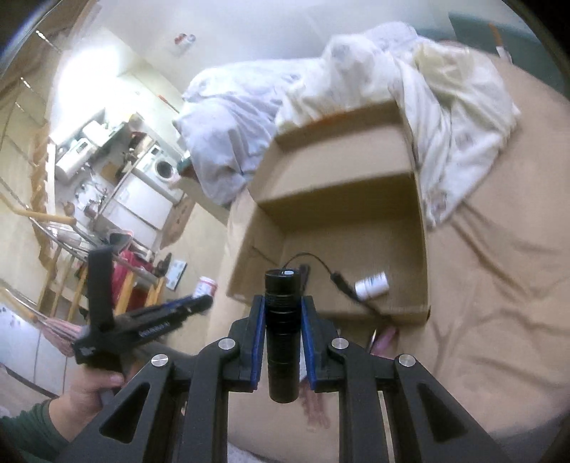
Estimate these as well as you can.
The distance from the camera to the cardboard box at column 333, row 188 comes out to 311 mm.
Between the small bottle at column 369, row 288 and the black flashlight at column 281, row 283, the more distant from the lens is the small bottle.
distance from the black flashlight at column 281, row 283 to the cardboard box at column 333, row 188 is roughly 241 mm
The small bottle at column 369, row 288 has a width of 30 mm.
